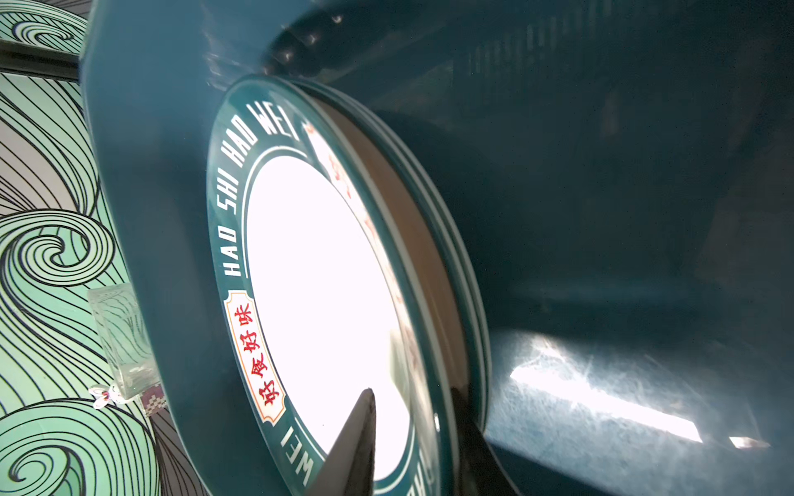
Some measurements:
- What 3D move, in the hand's own frame, puts the fingertips on the top plate at pixel 317,275?
(1) 4.4 cm to the right; 1.0 cm up; 5.9 cm forward
(2) 4.4 cm to the left; 1.0 cm up; 5.9 cm forward
- 2
